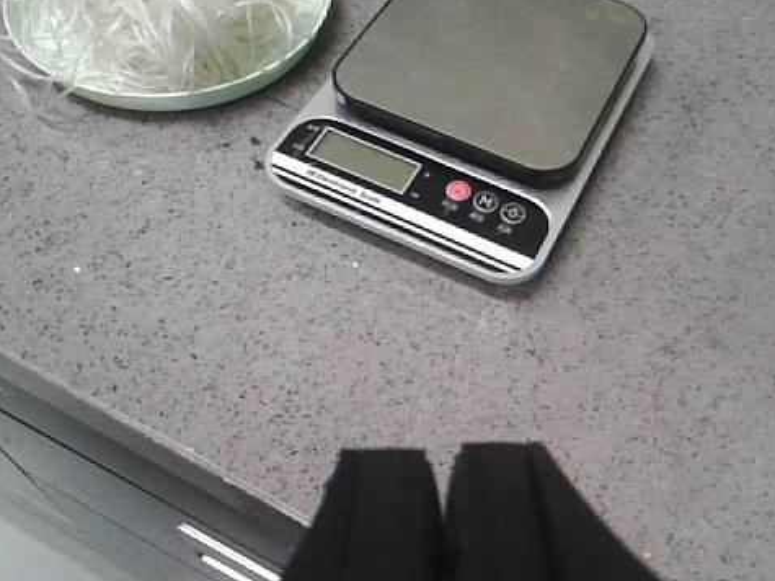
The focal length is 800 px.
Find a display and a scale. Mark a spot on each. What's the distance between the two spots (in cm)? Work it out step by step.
Display: at (340, 150), depth ≈ 40.2 cm
Scale: at (456, 131), depth ≈ 39.5 cm
Difference across the image ≈ 5.8 cm
Depth difference = 40.2 - 39.5 = 0.7 cm
Straight-line distance = √(difference across the image² + depth difference²) = √(5.8² + 0.7²) = 5.8 cm
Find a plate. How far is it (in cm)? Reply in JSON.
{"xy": [310, 17], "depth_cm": 46.2}
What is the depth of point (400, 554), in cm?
8.5
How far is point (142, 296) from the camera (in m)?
0.37
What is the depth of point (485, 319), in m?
0.38
